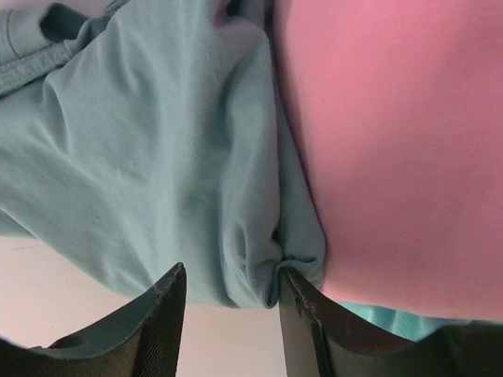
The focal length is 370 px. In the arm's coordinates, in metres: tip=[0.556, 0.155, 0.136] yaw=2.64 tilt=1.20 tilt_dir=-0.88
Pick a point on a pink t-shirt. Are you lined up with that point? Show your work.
Pink t-shirt: at (413, 95)
Spot straight below the gripper: (249, 267)
Offset right in the picture ≈ 0.039 m
Offset up in the picture ≈ 0.073 m
Picture right, in the arm's axes = (cos(yaw), sin(yaw)) = (cos(2.64), sin(2.64)) = (-0.877, 0.481)
Picture up, in the arm's axes = (-sin(yaw), cos(yaw)) = (-0.481, -0.877)
Move = offset right × picture right + offset up × picture up = 0.039 × (-0.877, 0.481) + 0.073 × (-0.481, -0.877) = (-0.069, -0.045) m
Goal = tip + move = (0.556, 0.155) + (-0.069, -0.045) = (0.487, 0.110) m
Length of the move = √((-0.069)² + (-0.045)²) = 0.082 m
Lined up (within 0.02 m)? 0.082 ≥ 0.02, so no
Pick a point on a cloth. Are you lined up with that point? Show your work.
Cloth: at (121, 137)
Spot straight below the gripper: (249, 267)
Offset right in the picture ≈ -0.083 m
Offset up in the picture ≈ 0.035 m
Picture right, in the arm's axes = (cos(yaw), sin(yaw)) = (cos(2.64), sin(2.64)) = (-0.877, 0.481)
Picture up, in the arm's axes = (-sin(yaw), cos(yaw)) = (-0.481, -0.877)
Move = offset right × picture right + offset up × picture up = -0.083 × (-0.877, 0.481) + 0.035 × (-0.481, -0.877) = (0.056, -0.071) m
Goal = tip + move = (0.556, 0.155) + (0.056, -0.071) = (0.612, 0.084) m
Length of the move = √(0.056² + (-0.071)²) = 0.090 m
Lined up (within 0.02 m)? 0.090 ≥ 0.02, so no
